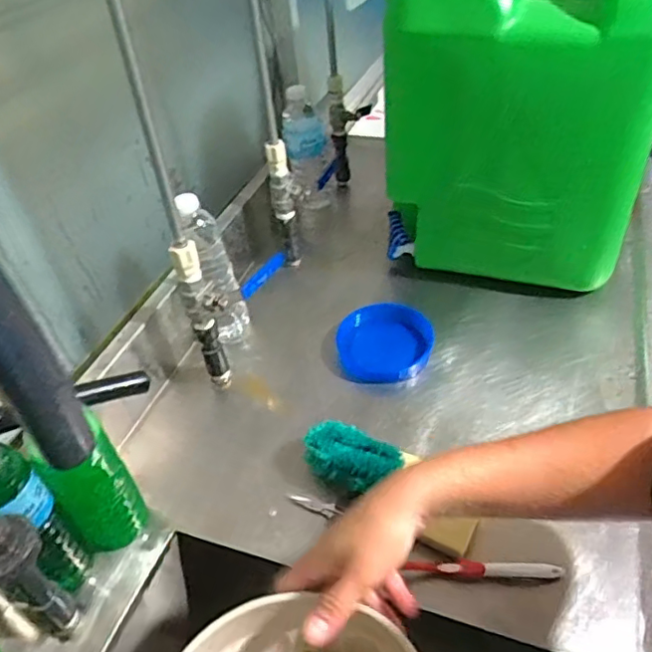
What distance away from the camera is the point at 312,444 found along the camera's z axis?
62.7 cm

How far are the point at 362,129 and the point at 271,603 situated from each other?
1140mm

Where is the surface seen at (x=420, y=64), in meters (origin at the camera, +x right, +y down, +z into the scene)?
(0.108, -0.299, 0.667)

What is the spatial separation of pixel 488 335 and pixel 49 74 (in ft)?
2.440

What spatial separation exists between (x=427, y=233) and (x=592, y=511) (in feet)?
1.509

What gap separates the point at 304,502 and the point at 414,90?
0.494 meters

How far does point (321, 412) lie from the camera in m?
0.714

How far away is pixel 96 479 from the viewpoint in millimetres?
548

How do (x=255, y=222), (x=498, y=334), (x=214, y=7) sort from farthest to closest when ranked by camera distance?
(x=214, y=7), (x=255, y=222), (x=498, y=334)

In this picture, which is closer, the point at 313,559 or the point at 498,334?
the point at 313,559

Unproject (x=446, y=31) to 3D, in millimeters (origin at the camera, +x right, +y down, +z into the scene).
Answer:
(127, -310, 614)

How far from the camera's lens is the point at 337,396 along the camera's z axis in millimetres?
725

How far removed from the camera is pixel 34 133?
0.944 meters

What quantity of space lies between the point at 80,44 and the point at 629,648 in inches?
38.23

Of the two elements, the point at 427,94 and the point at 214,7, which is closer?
the point at 427,94

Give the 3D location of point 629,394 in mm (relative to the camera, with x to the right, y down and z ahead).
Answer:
(358, 81, 690)

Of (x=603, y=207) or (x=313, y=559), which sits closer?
(x=313, y=559)

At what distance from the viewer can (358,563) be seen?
396mm

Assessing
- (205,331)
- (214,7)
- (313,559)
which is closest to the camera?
(313,559)

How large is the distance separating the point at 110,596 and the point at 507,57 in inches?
27.50

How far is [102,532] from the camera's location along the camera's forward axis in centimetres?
58.0

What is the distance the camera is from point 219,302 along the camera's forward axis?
0.669 m

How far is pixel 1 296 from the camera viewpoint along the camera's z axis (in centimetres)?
18.4
